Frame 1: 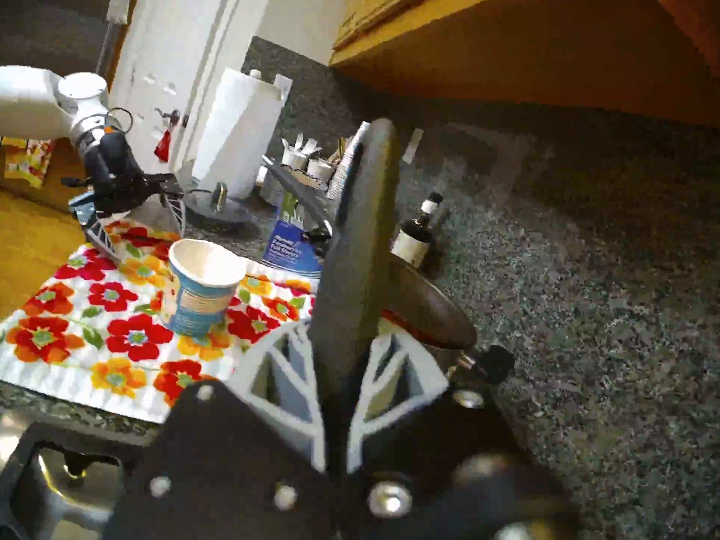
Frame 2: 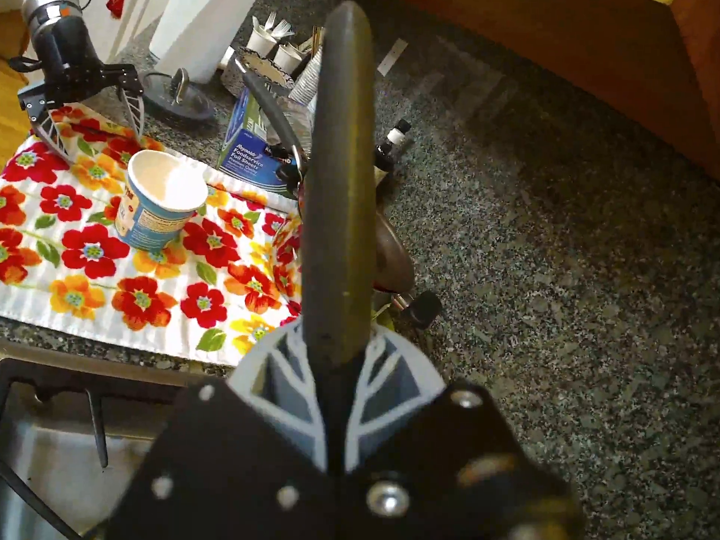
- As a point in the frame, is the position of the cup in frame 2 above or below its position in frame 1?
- Above
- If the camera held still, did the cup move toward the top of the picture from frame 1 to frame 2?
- Yes
